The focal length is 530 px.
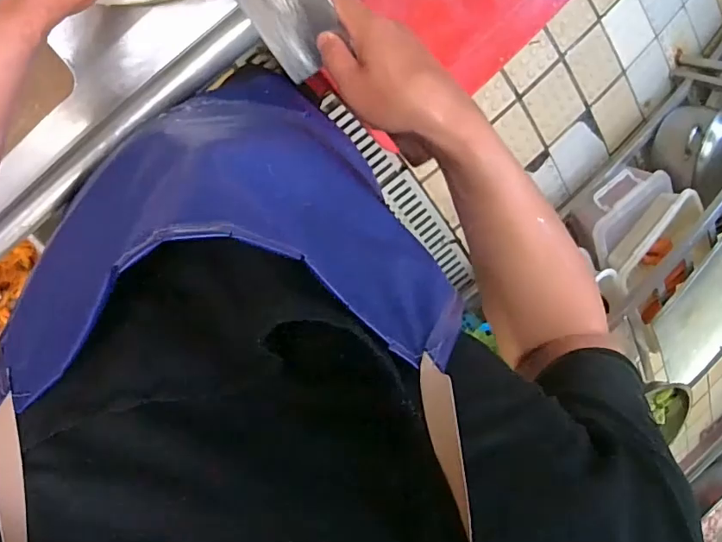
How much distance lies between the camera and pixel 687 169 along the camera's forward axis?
51.27 inches

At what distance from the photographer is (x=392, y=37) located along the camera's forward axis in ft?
1.21

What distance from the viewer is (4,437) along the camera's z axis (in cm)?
17.6

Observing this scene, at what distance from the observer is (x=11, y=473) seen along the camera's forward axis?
0.17 m

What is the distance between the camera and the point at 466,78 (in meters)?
0.89

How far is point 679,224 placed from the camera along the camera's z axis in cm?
132.3

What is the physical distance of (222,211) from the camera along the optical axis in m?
0.24

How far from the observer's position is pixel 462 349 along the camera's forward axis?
0.30 metres

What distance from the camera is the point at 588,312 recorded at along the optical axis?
40.5 centimetres
